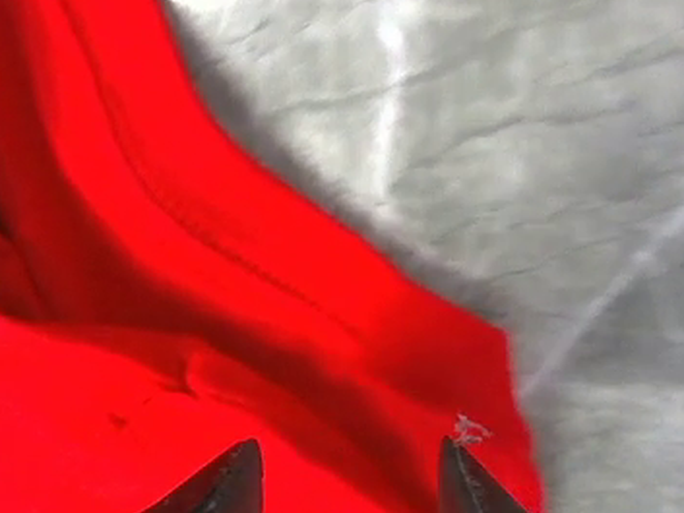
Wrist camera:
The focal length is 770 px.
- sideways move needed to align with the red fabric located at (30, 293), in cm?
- It's 7.0 centimetres left.
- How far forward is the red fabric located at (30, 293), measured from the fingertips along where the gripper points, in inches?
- 1.5 inches more.
